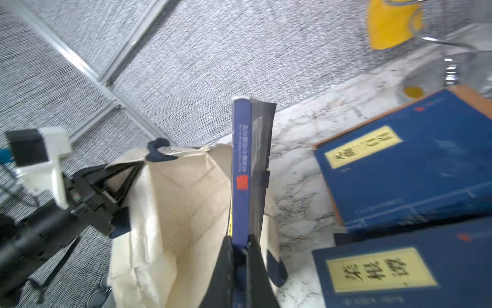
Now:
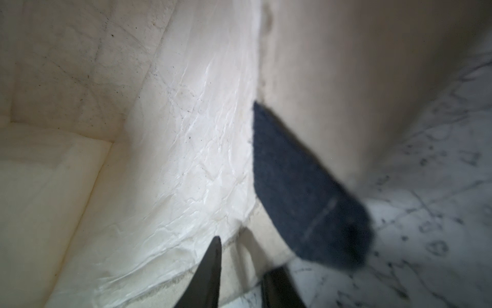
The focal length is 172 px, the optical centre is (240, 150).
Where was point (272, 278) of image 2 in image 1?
on the gripper
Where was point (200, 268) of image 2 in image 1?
on the gripper
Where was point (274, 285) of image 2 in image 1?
on the gripper
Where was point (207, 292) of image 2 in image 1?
on the gripper
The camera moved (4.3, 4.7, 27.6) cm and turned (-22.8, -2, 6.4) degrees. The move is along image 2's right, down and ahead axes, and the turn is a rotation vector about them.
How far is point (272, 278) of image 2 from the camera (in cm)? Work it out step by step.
Match in image 1: it moves with the camera, so can't triangulate
Depth ≈ 7.3 cm
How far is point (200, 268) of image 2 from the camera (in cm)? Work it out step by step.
Match in image 1: it moves with the camera, so can't triangulate
Depth ≈ 7.1 cm
